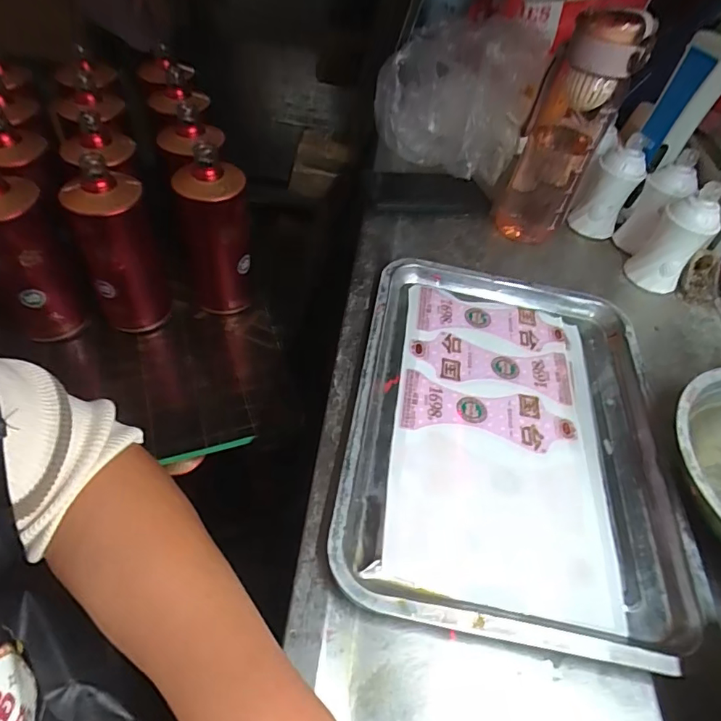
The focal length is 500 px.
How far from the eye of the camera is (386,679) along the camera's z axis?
0.298 m

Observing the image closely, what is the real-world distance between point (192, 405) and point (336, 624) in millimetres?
334

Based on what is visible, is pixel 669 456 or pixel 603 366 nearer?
pixel 669 456

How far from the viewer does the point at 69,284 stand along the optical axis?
1.863 ft

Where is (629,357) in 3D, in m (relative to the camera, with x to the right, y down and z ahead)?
(0.258, -0.002, 0.483)

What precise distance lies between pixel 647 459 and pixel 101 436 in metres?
0.406

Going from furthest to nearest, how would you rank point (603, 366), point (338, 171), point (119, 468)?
point (338, 171) → point (603, 366) → point (119, 468)

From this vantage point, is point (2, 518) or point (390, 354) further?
point (390, 354)

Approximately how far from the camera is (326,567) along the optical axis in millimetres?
327

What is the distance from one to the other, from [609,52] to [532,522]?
429 millimetres

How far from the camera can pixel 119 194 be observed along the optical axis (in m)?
0.527

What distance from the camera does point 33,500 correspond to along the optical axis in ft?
0.849

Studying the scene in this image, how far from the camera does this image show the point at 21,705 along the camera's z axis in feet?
0.761

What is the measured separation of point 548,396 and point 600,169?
320mm

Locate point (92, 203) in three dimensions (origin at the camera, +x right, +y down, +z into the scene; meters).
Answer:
(-0.278, -0.163, 0.517)

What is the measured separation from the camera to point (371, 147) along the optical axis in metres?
0.758

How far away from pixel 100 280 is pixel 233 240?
0.157 meters

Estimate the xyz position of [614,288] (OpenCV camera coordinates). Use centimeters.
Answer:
(29.1, -8.3, 57.9)

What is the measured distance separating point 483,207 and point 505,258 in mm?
78

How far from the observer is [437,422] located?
1.385ft

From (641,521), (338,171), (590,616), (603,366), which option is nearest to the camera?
(590,616)

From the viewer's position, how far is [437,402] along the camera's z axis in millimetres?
434

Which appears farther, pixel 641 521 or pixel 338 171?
pixel 338 171
